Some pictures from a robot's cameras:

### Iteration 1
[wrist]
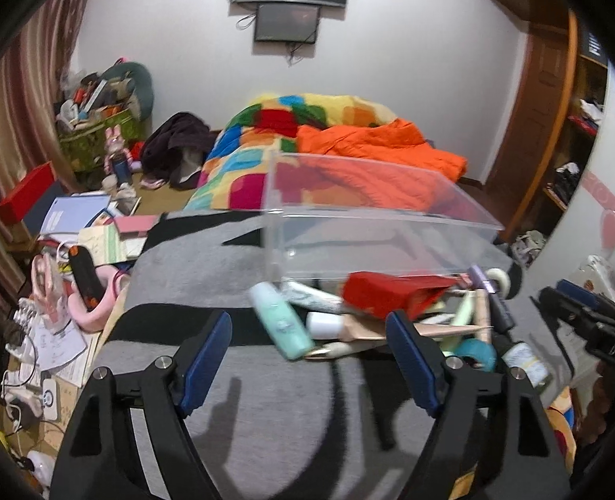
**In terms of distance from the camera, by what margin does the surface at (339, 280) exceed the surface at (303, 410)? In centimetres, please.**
9.8 cm.

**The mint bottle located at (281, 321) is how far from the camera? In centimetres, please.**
17.6 cm.

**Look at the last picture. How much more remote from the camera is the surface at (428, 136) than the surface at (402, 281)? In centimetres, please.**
156.3 cm.


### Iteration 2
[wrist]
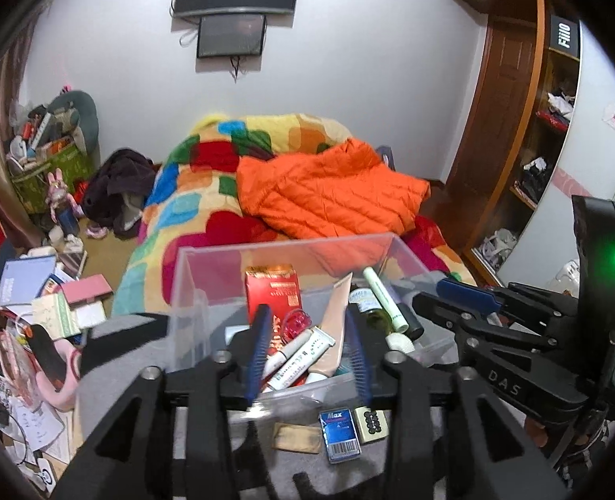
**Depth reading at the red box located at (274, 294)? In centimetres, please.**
24.2 cm.

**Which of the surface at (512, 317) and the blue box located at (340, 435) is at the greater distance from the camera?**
The blue box located at (340, 435).

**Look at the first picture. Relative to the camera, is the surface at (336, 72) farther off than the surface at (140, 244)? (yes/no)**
Yes.

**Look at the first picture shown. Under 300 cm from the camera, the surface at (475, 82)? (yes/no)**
Yes.

